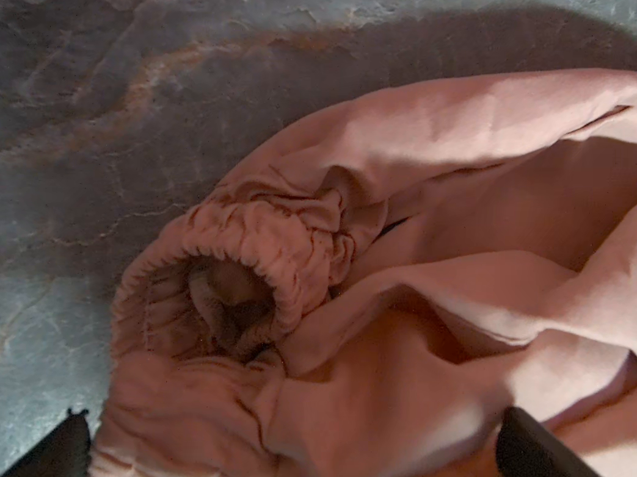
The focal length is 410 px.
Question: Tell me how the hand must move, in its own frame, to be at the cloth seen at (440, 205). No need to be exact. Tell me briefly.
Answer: 5 centimetres to the right, 2 centimetres up and 6 centimetres forward.

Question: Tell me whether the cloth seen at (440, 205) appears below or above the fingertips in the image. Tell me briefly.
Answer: The cloth seen at (440, 205) appears above the fingertips in the image.

